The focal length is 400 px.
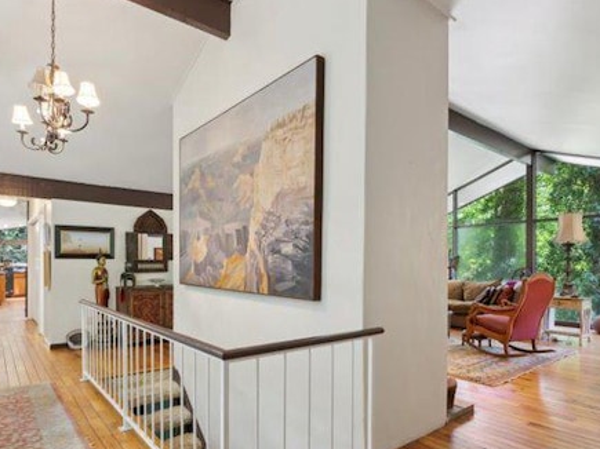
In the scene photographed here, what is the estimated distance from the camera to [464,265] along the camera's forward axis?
8.51m

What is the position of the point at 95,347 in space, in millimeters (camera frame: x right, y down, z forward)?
(-2114, 1285, 3952)

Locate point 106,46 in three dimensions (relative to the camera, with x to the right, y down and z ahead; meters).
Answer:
(-1.99, -1.80, 4.22)

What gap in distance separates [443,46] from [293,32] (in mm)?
1094

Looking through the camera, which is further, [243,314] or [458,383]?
[458,383]

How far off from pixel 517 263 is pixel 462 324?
6.72 ft

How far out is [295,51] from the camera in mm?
3001

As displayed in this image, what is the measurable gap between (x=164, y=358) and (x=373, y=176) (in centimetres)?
419

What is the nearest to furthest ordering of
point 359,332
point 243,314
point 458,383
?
point 359,332, point 243,314, point 458,383

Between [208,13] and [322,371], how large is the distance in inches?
122

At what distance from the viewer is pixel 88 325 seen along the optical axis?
4.28 metres

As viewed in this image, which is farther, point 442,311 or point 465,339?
point 465,339

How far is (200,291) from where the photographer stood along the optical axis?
13.3 ft

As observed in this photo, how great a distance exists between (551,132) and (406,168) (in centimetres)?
443

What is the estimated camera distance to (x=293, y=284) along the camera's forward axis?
2.73 metres

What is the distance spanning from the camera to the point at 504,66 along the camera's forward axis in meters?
3.85

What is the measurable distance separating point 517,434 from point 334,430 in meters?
1.34

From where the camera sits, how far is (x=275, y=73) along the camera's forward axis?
319 centimetres

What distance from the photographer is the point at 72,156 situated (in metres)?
5.74

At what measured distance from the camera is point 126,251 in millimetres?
6676

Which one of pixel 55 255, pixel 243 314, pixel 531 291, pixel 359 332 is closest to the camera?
pixel 359 332

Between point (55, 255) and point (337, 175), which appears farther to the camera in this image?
point (55, 255)

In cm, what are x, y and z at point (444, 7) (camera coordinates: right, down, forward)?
(101, -150, 300)
